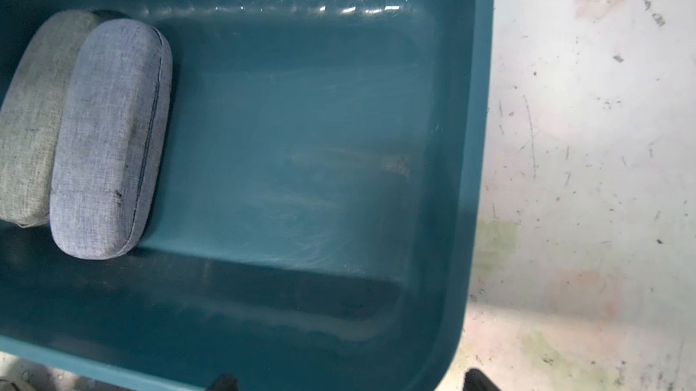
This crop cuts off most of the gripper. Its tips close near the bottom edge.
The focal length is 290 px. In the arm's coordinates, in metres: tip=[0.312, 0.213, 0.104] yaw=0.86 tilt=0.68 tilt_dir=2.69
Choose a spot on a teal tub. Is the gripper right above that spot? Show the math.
Teal tub: at (293, 276)
Where the gripper would land: (369, 331)
Error right in the picture ≈ -0.050 m
Error up in the picture ≈ 0.029 m
Picture right, in the arm's axes = (cos(yaw), sin(yaw)) = (cos(0.86), sin(0.86)) = (0.652, 0.758)
Picture up, in the arm's axes = (-sin(yaw), cos(yaw)) = (-0.758, 0.652)
Move = error right × picture right + error up × picture up = -0.050 × (0.652, 0.758) + 0.029 × (-0.758, 0.652) = (-0.055, -0.019) m
Goal = tip + move = (0.312, 0.213) + (-0.055, -0.019) = (0.257, 0.194) m
Distance to move = √((-0.055)² + (-0.019)²) = 0.058 m
Lined up (within 0.02 m)? 0.058 ≥ 0.02, so no
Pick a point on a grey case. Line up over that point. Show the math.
Grey case: at (111, 137)
Where the gripper would land: (369, 331)
Error right in the picture ≈ -0.163 m
Error up in the picture ≈ 0.111 m
Picture right, in the arm's axes = (cos(yaw), sin(yaw)) = (cos(0.86), sin(0.86)) = (0.652, 0.758)
Picture up, in the arm's axes = (-sin(yaw), cos(yaw)) = (-0.758, 0.652)
Move = error right × picture right + error up × picture up = -0.163 × (0.652, 0.758) + 0.111 × (-0.758, 0.652) = (-0.190, -0.051) m
Goal = tip + move = (0.312, 0.213) + (-0.190, -0.051) = (0.122, 0.162) m
Distance to move = √((-0.190)² + (-0.051)²) = 0.197 m
Lined up already (within 0.02 m)? 0.197 ≥ 0.02, so no
